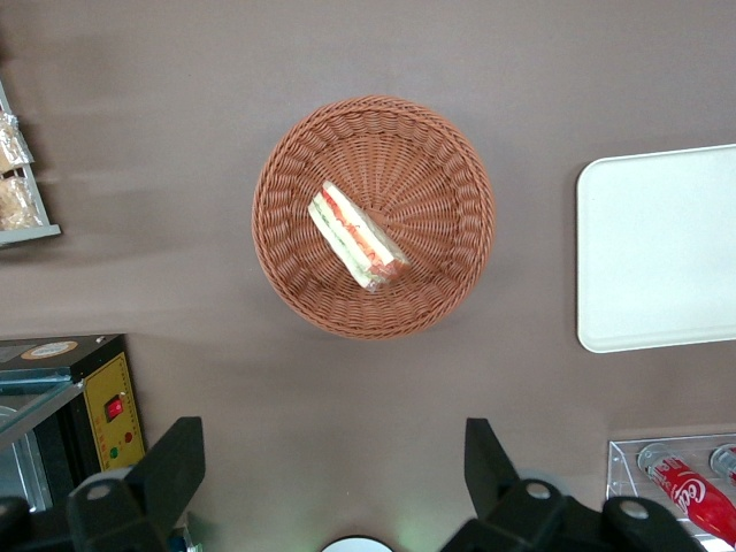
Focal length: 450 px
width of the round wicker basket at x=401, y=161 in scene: 29 centimeters
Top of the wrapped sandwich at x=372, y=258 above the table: 12 centimeters
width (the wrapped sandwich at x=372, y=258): 5 centimeters
